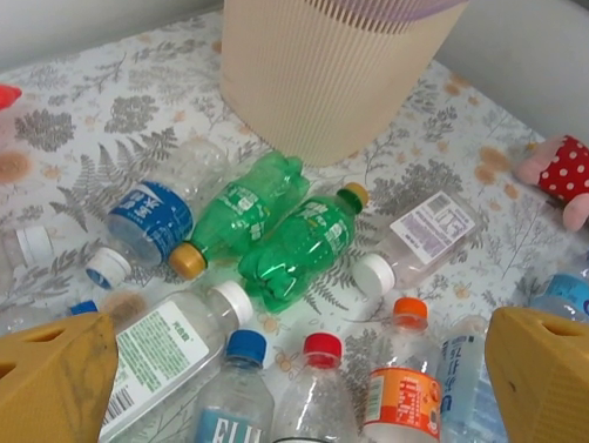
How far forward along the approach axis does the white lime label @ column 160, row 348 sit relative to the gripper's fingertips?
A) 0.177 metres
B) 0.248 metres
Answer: A
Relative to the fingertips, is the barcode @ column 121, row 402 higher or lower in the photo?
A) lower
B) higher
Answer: A
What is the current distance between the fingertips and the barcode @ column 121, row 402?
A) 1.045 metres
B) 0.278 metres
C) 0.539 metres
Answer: B
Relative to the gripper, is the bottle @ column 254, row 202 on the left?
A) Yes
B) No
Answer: A
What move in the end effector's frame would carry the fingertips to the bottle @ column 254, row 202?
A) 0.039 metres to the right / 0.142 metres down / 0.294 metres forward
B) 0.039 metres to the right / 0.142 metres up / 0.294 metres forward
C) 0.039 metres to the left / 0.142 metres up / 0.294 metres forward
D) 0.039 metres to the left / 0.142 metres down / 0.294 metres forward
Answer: D
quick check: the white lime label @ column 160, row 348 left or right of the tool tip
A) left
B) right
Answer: A
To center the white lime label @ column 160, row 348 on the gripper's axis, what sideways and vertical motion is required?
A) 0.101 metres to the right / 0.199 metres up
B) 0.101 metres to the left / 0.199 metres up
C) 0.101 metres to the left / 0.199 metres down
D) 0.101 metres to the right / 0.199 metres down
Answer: C
